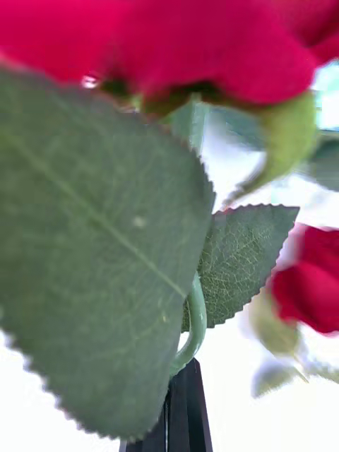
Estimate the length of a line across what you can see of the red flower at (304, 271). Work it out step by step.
Physical size ≈ 6.5 cm
Edge pixels: (304, 234), (304, 322)
Size in the image = 322 - 234 = 88 px
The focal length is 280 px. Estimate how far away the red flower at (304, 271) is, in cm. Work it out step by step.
Distance = focal length * physical size / size in the image = 280 * 6.5 / 88 = 20.7 cm
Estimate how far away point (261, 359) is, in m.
0.244
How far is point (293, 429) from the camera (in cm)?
26.3
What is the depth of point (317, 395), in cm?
25.7
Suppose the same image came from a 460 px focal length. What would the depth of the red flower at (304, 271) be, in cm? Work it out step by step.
Distance = focal length * physical size / size in the image = 460 * 6.5 / 88 = 34.0 cm
